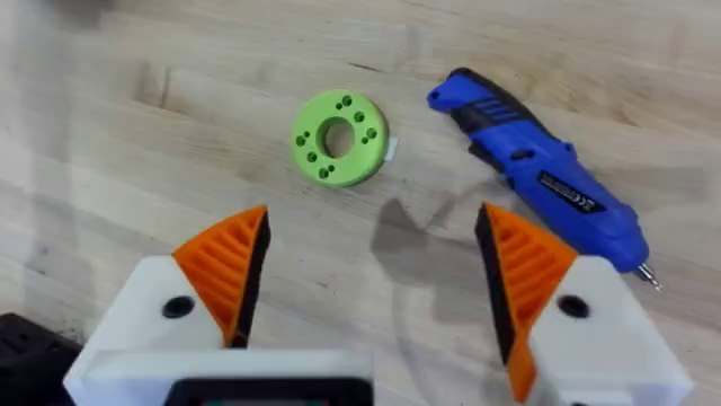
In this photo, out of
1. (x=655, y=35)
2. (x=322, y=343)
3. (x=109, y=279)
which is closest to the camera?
(x=655, y=35)

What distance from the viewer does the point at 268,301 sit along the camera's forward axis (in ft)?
1.36

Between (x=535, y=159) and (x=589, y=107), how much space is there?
0.263ft

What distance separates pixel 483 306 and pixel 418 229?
0.09 meters

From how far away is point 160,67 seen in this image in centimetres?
45.2

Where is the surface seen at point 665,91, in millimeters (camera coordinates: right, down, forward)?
(238, -83, 327)

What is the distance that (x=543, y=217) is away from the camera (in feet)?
1.06

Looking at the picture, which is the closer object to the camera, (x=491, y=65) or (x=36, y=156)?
(x=491, y=65)

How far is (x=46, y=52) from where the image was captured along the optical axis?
0.49 meters

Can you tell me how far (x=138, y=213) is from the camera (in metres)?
0.46

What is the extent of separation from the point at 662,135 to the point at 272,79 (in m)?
0.35

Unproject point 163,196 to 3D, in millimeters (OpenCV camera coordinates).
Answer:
(-219, 0, 448)

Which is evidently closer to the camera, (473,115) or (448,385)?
(473,115)

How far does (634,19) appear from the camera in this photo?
33.3 cm

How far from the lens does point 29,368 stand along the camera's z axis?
0.43 m

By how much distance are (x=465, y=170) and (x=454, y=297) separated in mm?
113

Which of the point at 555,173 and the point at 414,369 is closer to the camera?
the point at 555,173

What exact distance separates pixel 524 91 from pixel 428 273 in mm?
179

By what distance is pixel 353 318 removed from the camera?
39.1 cm

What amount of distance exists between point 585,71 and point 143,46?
1.473ft

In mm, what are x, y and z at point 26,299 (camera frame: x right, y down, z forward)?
(-410, 124, 499)

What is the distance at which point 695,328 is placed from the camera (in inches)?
12.56

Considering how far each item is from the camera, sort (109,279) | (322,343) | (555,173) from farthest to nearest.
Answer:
(109,279) → (322,343) → (555,173)
